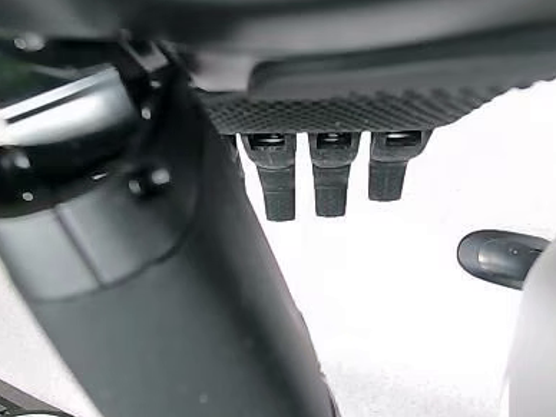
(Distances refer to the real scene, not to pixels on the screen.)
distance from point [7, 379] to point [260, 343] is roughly 0.815 m
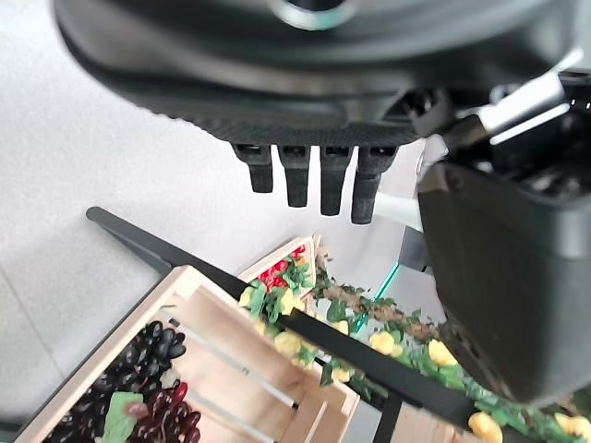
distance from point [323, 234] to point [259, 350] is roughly 1.043 m
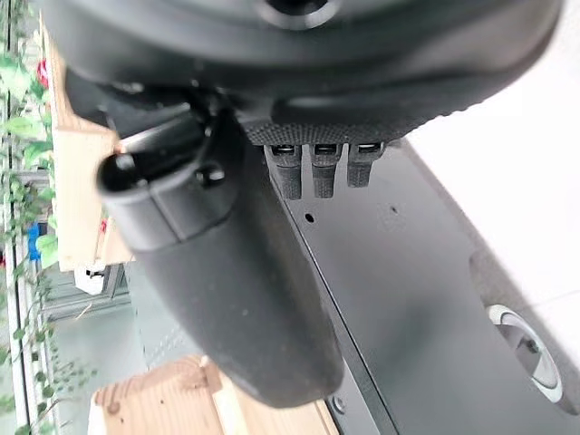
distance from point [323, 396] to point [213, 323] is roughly 0.052 m
